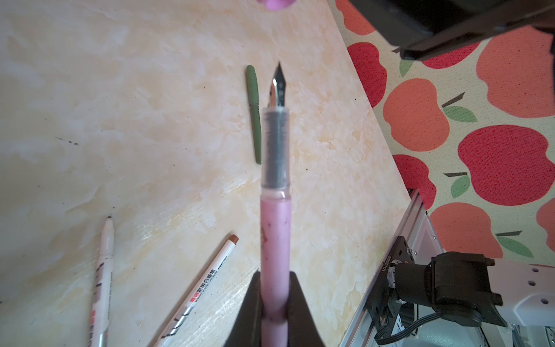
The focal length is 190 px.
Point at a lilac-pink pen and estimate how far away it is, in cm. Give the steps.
Pixel: (274, 197)
Endpoints: (260, 205), (290, 205)
Size in pixels = 290 − 260 = 30 px
Real size ≈ 1.1 cm
Distance from the camera = focal length × real size / size in pixels = 190 × 1.1 / 30 = 7.0 cm
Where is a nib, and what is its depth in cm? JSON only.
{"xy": [276, 89], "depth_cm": 7.2}
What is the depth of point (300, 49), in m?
0.396
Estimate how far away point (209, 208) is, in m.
0.214
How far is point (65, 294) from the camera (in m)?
0.140
